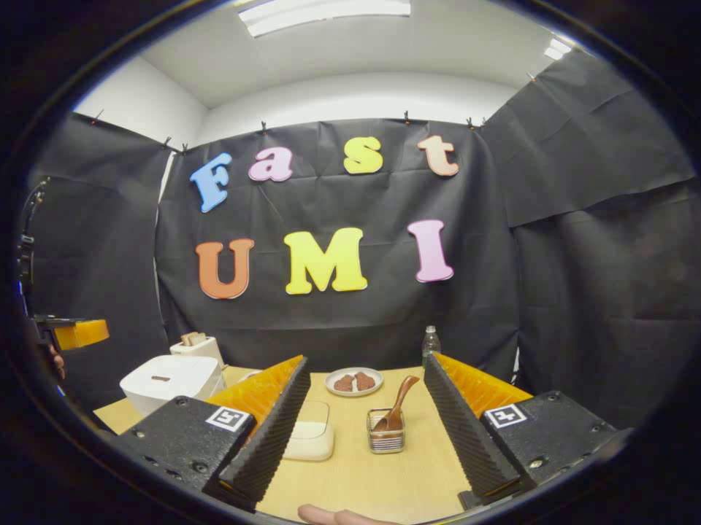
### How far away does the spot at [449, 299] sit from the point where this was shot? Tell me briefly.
It's 993 millimetres away.

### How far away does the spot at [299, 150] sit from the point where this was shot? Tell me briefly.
It's 1092 millimetres away.

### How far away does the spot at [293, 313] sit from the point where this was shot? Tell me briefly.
It's 1007 millimetres away.

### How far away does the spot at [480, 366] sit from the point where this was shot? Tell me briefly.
It's 940 millimetres away.

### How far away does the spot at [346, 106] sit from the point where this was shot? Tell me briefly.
It's 1148 millimetres away.

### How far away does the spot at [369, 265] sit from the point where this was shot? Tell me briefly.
It's 1038 millimetres away.

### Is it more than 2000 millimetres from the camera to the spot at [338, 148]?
nope

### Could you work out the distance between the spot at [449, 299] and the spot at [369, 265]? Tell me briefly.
Close to 406 millimetres.

